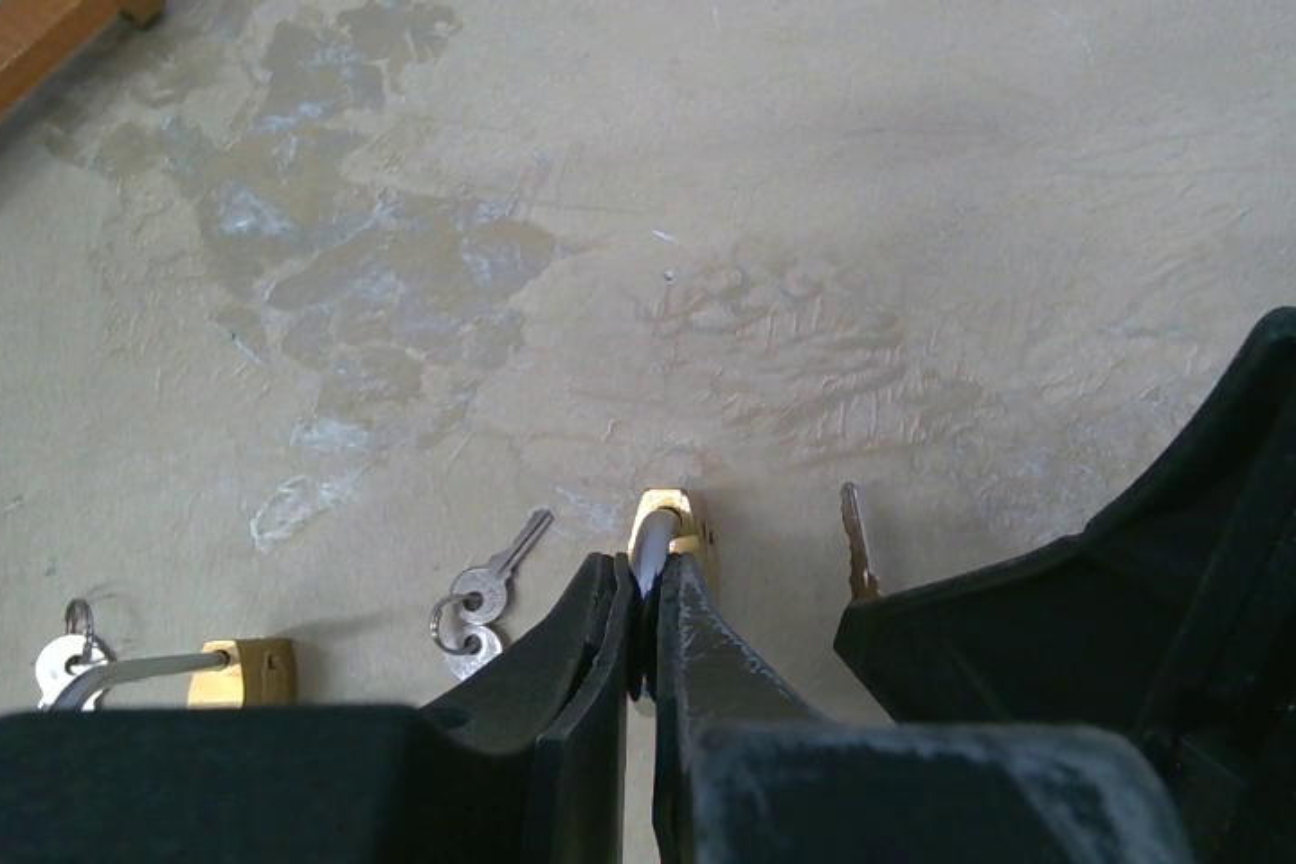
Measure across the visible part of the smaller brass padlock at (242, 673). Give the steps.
True size ~ 2.3 cm
Edges: (195, 673), (296, 673)
Apparent size = 296 - 195 = 101 px
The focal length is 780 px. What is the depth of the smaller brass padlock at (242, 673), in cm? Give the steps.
Distance = focal length * true size / apparent size = 780 * 2.3 / 101 = 17.8 cm
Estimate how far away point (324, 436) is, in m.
0.210
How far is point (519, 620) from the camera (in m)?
0.200
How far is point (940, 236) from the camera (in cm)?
22.7
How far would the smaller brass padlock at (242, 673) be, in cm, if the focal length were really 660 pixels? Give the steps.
Distance = focal length * true size / apparent size = 660 * 2.3 / 101 = 15.0 cm
